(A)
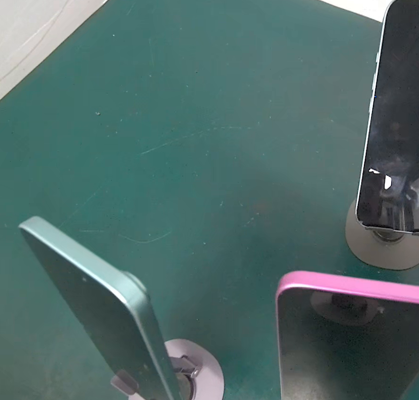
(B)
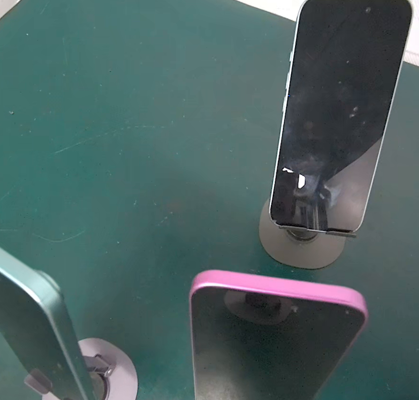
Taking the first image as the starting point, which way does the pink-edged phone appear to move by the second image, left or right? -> Left
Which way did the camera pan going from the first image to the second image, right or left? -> Right
